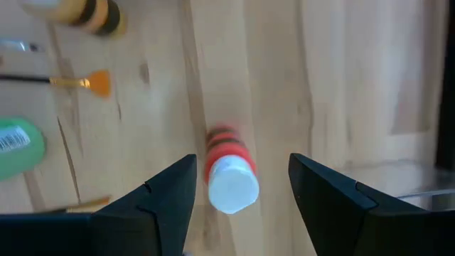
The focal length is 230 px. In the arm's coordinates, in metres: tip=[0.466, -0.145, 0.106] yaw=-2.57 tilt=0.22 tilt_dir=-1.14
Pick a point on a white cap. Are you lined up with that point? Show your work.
White cap: pixel (229, 169)
Spot straight below the gripper: (243, 150)
Offset right in the picture ~ -0.009 m
Offset up in the picture ~ -0.004 m
Picture right, in the arm's axes = (cos(yaw), sin(yaw)) = (cos(-2.57), sin(-2.57)) = (-0.841, -0.541)
Picture up, in the arm's axes = (-sin(yaw), cos(yaw)) = (0.541, -0.841)
Move = offset right * picture right + offset up * picture up = -0.009 * (-0.841, -0.541) + (-0.004) * (0.541, -0.841) = (0.005, 0.008) m
Goal = tip + move = (0.466, -0.145) + (0.005, 0.008) = (0.471, -0.137) m
Distance to move = sqrt(0.005**2 + 0.008**2) = 0.009 m
Lined up (within 0.02 m)? 0.009 < 0.02, so yes
